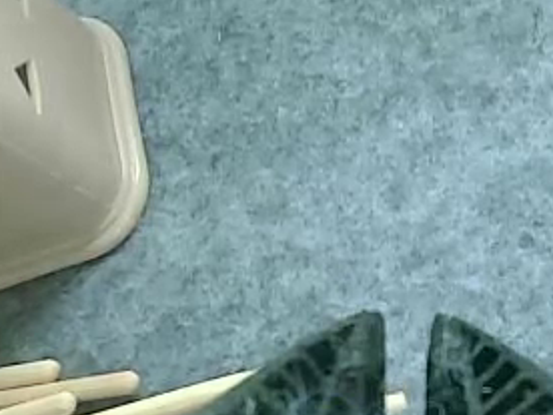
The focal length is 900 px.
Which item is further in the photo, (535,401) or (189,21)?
(189,21)

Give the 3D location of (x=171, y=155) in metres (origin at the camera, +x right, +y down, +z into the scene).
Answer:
(-0.027, -0.014, 0.246)

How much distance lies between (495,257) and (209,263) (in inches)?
2.81

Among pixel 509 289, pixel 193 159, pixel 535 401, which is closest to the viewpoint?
pixel 535 401

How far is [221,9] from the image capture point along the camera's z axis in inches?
10.12

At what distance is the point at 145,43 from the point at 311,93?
5.4cm

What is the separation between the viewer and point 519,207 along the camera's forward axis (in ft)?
0.674

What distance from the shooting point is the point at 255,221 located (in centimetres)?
23.0

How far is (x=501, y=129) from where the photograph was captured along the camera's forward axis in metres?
0.214

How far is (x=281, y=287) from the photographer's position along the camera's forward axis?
0.221 m

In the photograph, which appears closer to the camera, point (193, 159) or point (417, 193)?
point (417, 193)

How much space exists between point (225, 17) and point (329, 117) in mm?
47

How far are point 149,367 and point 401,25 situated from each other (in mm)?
106

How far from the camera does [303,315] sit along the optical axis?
216 millimetres

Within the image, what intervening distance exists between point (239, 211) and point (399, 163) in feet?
0.139

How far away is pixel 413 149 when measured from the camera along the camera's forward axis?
0.221 meters

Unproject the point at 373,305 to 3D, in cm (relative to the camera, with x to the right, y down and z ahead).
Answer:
(2.2, 2.3, 21.1)

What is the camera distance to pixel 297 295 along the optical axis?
219mm

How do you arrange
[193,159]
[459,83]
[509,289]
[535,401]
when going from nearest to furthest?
[535,401] → [509,289] → [459,83] → [193,159]

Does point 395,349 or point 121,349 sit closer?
point 395,349

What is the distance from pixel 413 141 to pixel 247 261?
5.0 cm

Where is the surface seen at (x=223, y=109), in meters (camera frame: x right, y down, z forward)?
(-0.014, -0.026, 0.245)

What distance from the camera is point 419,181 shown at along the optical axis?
0.217m
